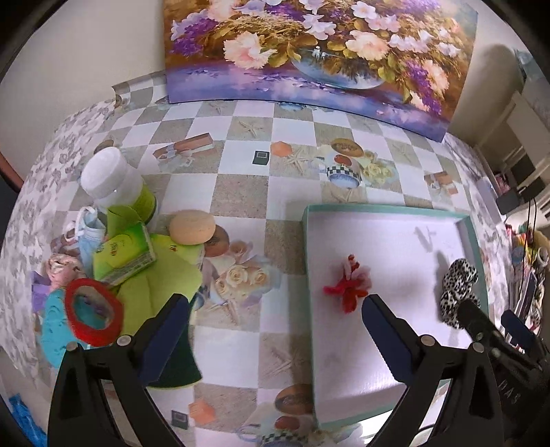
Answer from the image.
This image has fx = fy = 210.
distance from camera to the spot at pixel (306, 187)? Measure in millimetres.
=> 255mm
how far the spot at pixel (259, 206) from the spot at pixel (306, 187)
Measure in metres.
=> 0.063m
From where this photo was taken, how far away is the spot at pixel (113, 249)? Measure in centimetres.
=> 15.0cm
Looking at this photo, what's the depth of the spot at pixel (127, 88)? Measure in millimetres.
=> 297mm
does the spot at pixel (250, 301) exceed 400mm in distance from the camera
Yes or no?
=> no
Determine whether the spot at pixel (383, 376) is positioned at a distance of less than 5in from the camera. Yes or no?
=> no
